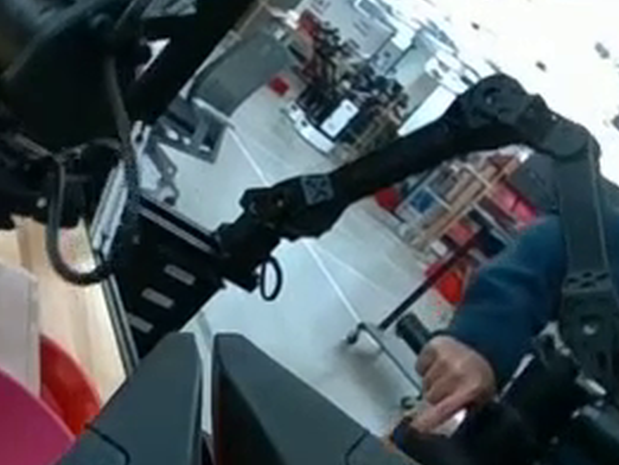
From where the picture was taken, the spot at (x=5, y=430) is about 33.5 centimeters away.
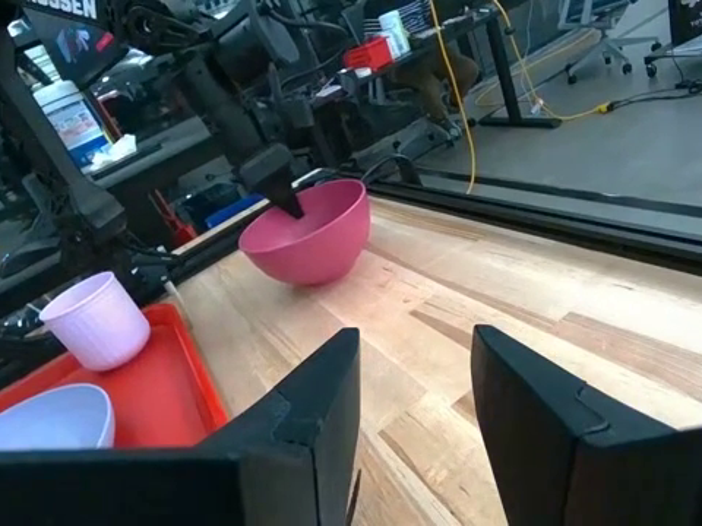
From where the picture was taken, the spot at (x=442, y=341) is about 36.6 centimeters away.
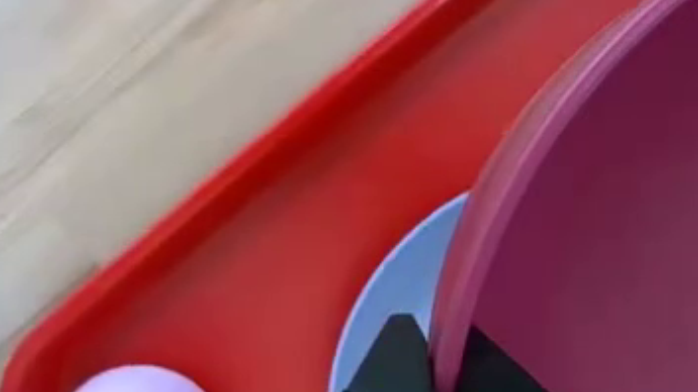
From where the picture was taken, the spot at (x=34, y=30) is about 32.1 centimeters away.
